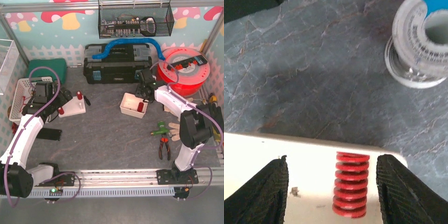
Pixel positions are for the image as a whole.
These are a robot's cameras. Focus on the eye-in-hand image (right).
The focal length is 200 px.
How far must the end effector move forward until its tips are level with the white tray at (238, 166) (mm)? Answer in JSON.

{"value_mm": 76}

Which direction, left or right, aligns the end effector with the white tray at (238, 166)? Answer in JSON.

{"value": "left"}

